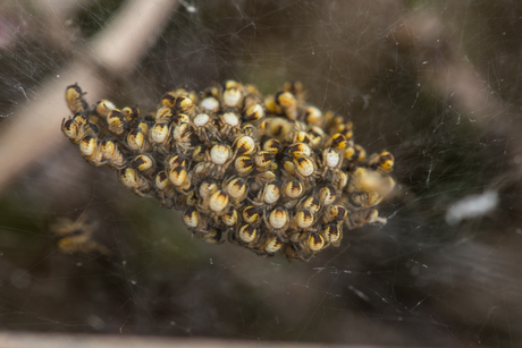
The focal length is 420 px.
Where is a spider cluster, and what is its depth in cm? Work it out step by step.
Location: (241, 164)
Edge pixels: (61, 124), (384, 196)
Apparent size = sqrt((384 - 61)**2 + (196 - 124)**2) = 331 px
Actual size ~ 1.8 cm
Distance = focal length * actual size / apparent size = 420 * 1.8 / 331 = 2.3 cm
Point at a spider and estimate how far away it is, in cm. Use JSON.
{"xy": [216, 161], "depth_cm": 2.1}
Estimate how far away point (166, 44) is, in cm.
2.9
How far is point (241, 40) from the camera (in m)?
0.03
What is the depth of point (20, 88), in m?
0.03
